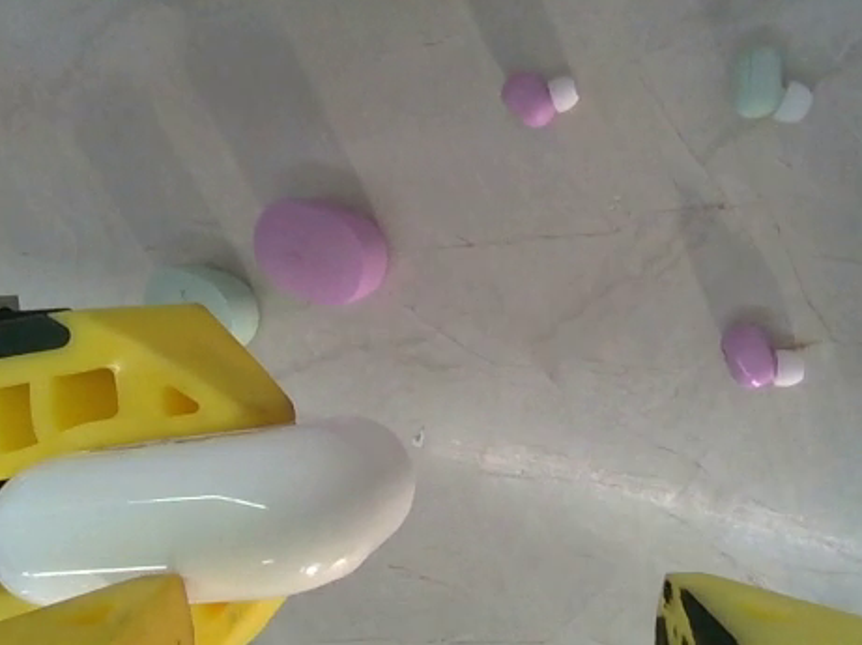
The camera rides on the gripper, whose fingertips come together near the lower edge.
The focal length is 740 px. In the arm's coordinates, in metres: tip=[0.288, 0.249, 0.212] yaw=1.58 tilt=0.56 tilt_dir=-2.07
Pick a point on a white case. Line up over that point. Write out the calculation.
White case: pixel (197, 509)
Spot straight below the gripper: (684, 336)
Offset right in the image ≈ -0.029 m
Offset up in the image ≈ 0.011 m, ignoring height (the point only appears below the landing spot because of the viewpoint)
Image right, in the arm's axes = (cos(yaw), sin(yaw)) = (cos(1.58), sin(1.58)) = (-0.009, 1.000)
Image up, in the arm's axes = (-sin(yaw), cos(yaw)) = (-1.000, -0.009)
Move = offset right · image right + offset up · image up = -0.029 · (-0.009, 1.000) + 0.011 · (-1.000, -0.009) = (-0.011, -0.029) m
Goal = tip + move = (0.288, 0.249) + (-0.011, -0.029) = (0.277, 0.220) m
Length of the move = √((-0.011)² + (-0.029)²) = 0.031 m
Already lined up (within 0.02 m)? 0.031 ≥ 0.02, so no
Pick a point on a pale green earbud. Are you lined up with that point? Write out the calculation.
Pale green earbud: pixel (760, 83)
Spot straight below the gripper: (684, 336)
Offset right in the image ≈ 0.021 m
Offset up in the image ≈ 0.084 m
Image right, in the arm's axes = (cos(yaw), sin(yaw)) = (cos(1.58), sin(1.58)) = (-0.009, 1.000)
Image up, in the arm's axes = (-sin(yaw), cos(yaw)) = (-1.000, -0.009)
Move = offset right · image right + offset up · image up = 0.021 · (-0.009, 1.000) + 0.084 · (-1.000, -0.009) = (-0.084, 0.020) m
Goal = tip + move = (0.288, 0.249) + (-0.084, 0.020) = (0.204, 0.269) m
Length of the move = √((-0.084)² + 0.020²) = 0.086 m
Lined up (within 0.02 m)? 0.086 ≥ 0.02, so no
